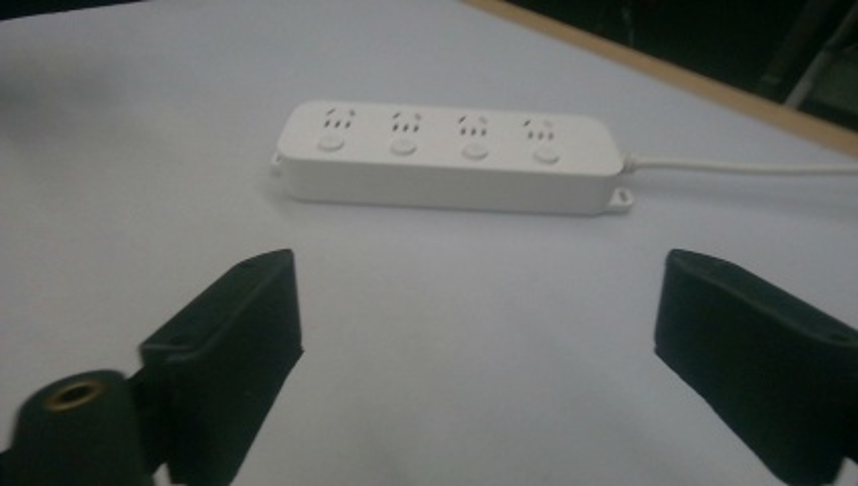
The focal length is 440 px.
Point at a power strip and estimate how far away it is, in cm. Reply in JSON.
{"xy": [365, 154], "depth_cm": 24.9}
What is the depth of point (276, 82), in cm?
37.3
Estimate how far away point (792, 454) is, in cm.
6.8
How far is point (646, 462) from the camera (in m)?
0.170
